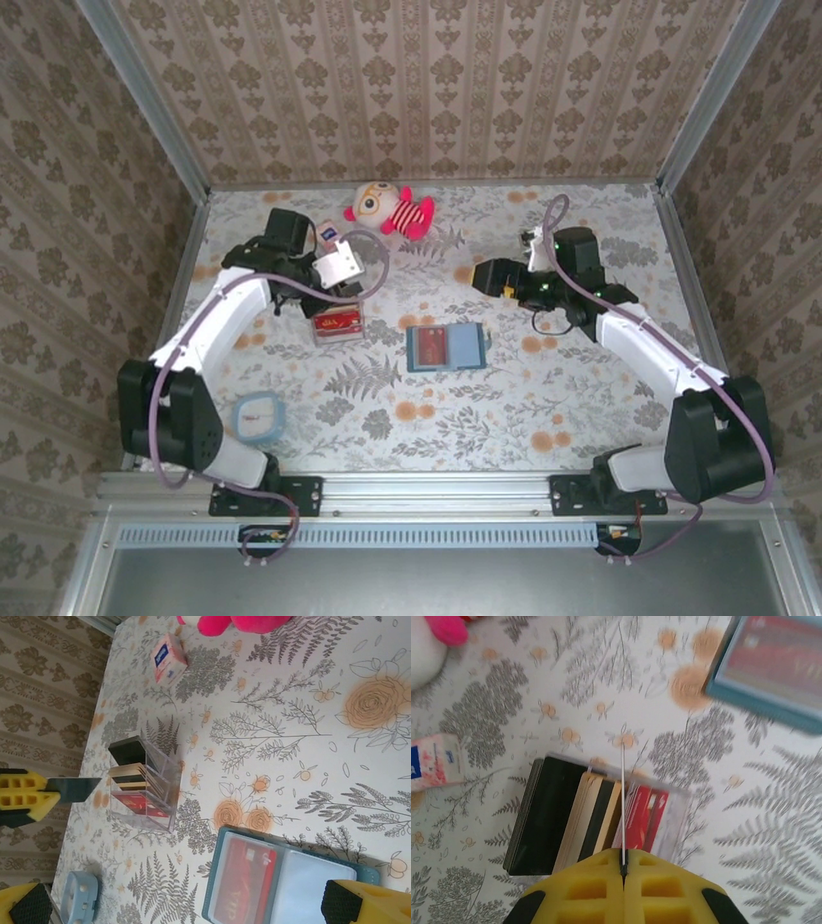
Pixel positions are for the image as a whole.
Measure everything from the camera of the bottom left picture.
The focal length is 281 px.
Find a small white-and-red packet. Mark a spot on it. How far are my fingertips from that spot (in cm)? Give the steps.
Where the fingertips would meet: at (186, 894), depth ≈ 9.3 cm
Small white-and-red packet: at (169, 659), depth ≈ 42.6 cm
Ahead = object depth - fingertip depth = 42.6 - 9.3 = 33.3 cm
Right of the fingertips ≈ -2.3 cm
Down from the fingertips ≈ -23.2 cm
Total distance = √(ahead² + right² + down²) = √(33.3² + (-2.3)² + (-23.2)²) = 40.6 cm
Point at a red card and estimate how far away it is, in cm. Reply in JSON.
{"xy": [242, 887], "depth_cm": 27.2}
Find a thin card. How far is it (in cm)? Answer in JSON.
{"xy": [75, 787], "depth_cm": 30.8}
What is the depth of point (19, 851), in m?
0.701
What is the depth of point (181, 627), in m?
0.472
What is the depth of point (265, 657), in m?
0.321
